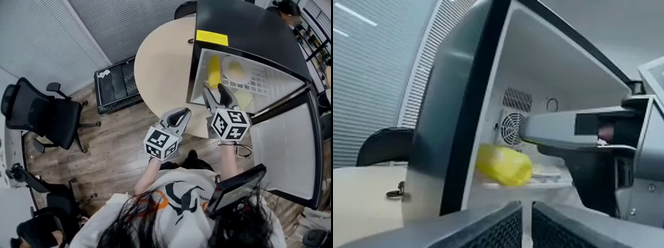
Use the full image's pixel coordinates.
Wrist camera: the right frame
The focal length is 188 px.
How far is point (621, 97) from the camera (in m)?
0.44
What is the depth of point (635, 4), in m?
2.48
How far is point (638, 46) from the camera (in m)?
2.42
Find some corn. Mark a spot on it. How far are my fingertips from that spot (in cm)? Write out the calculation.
Where the fingertips would meet: at (538, 193), depth ~ 11.0 cm
Corn: at (503, 165), depth ~ 24.5 cm
Ahead = object depth - fingertip depth = 24.5 - 11.0 = 13.5 cm
Right of the fingertips ~ -3.7 cm
Down from the fingertips ~ 2.5 cm
Distance = sqrt(ahead**2 + right**2 + down**2) = sqrt(13.5**2 + (-3.7)**2 + 2.5**2) = 14.2 cm
